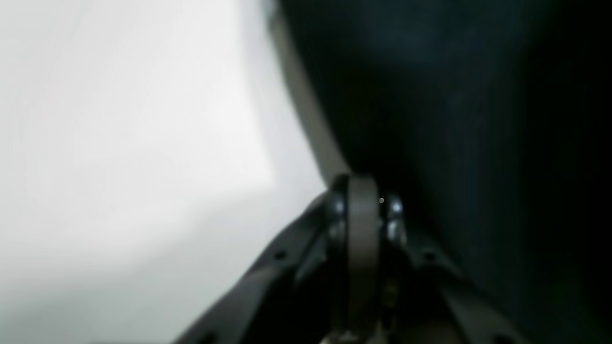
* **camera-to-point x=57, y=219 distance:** 12 centimeters
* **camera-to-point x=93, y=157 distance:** 12 centimeters
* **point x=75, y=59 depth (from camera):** 13 centimeters
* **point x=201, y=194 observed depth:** 12 centimeters
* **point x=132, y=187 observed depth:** 12 centimeters
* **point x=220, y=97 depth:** 13 centimeters
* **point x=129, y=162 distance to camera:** 12 centimeters
